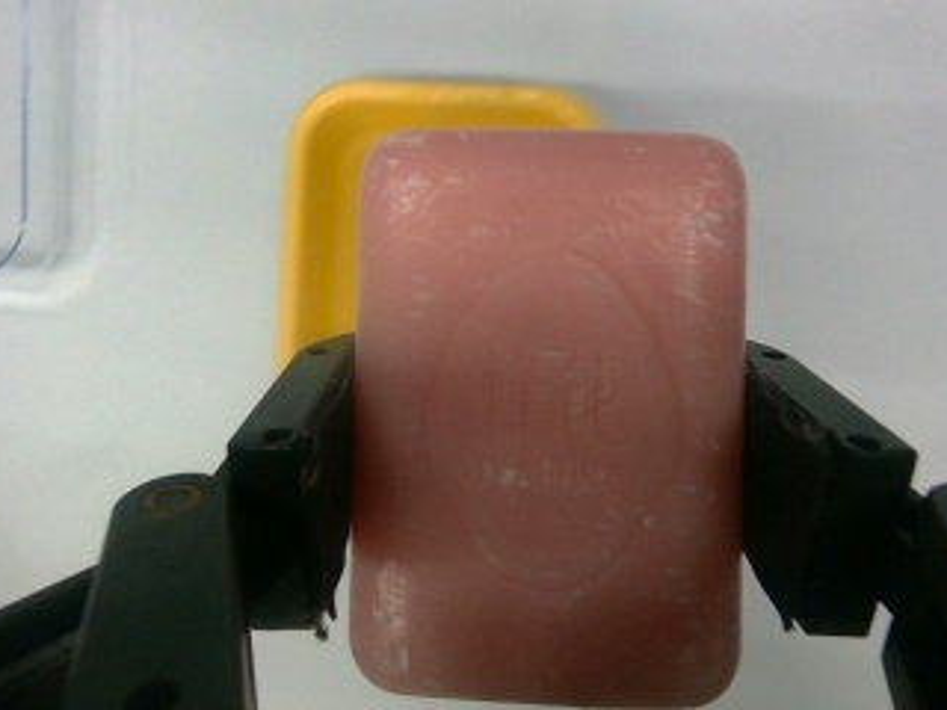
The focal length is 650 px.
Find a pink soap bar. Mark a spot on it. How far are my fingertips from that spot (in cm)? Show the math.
Where the fingertips would meet: at (520, 392), depth ≈ 11.2 cm
Pink soap bar: at (546, 394), depth ≈ 7.8 cm
Ahead = object depth - fingertip depth = 7.8 - 11.2 = -3.4 cm
Right of the fingertips ≈ 0.0 cm
Down from the fingertips ≈ -0.2 cm
Straight-line distance = √(ahead² + right² + down²) = √((-3.4)² + 0.0² + (-0.2)²) = 3.4 cm
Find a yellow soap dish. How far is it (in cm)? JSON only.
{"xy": [359, 110], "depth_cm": 18.8}
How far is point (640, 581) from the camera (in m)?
0.08
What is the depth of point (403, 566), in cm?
7.9
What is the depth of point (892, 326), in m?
0.21
